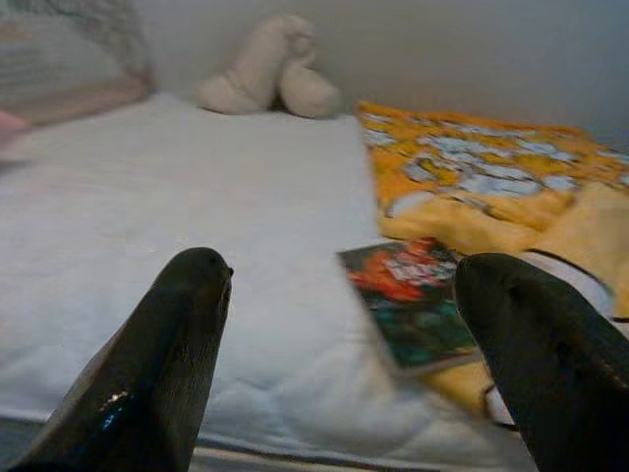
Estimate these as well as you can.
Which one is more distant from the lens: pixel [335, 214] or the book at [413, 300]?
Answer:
pixel [335, 214]
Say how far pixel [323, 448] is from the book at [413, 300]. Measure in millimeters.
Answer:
165 mm
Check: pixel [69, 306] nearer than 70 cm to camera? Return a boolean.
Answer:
true
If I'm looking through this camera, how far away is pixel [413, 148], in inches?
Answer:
38.6 in
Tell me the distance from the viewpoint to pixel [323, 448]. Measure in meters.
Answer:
0.348 m
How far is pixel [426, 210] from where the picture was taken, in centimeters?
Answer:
55.3 cm
